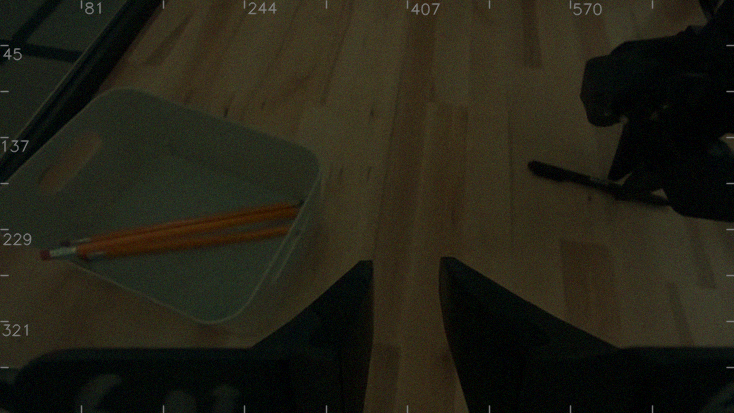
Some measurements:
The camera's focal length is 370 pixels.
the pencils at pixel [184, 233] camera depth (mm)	285
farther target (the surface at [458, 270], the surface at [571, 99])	surface at [571, 99]
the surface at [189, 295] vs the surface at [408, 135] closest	surface at [189, 295]
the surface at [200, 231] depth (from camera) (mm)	291
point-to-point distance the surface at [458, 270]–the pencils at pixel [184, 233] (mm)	252
